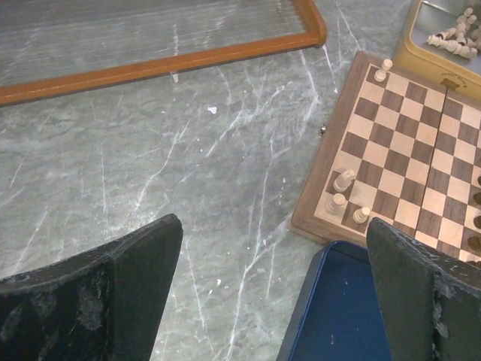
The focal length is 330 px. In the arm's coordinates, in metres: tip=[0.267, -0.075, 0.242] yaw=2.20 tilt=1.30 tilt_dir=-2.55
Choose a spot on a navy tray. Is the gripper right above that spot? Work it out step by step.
Navy tray: at (334, 332)
Where the gripper would land: (246, 280)
Offset right in the image: about 0.100 m
Offset up in the image: about -0.053 m
Image right, in the arm's axes = (cos(yaw), sin(yaw)) = (cos(2.20), sin(2.20)) = (-0.589, 0.808)
Image up, in the arm's axes = (-sin(yaw), cos(yaw)) = (-0.808, -0.589)
Move = offset right * image right + offset up * image up = 0.100 * (-0.589, 0.808) + (-0.053) * (-0.808, -0.589) = (-0.016, 0.112) m
New position = tip + move = (0.267, -0.075) + (-0.016, 0.112) = (0.251, 0.037) m
Length of the move = sqrt((-0.016)^2 + 0.112^2) = 0.113 m
Lined up (within 0.02 m)? 0.113 >= 0.02, so no
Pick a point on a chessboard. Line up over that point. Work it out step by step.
Chessboard: at (403, 150)
Where the gripper would land: (246, 280)
Offset right in the image: about 0.194 m
Offset up in the image: about 0.168 m
Image right, in the arm's axes = (cos(yaw), sin(yaw)) = (cos(2.20), sin(2.20)) = (-0.589, 0.808)
Image up, in the arm's axes = (-sin(yaw), cos(yaw)) = (-0.808, -0.589)
Move = offset right * image right + offset up * image up = 0.194 * (-0.589, 0.808) + 0.168 * (-0.808, -0.589) = (-0.250, 0.058) m
New position = tip + move = (0.267, -0.075) + (-0.250, 0.058) = (0.017, -0.017) m
Length of the move = sqrt((-0.250)^2 + 0.058^2) = 0.257 m
Already lined up (within 0.02 m)? 0.257 >= 0.02, so no
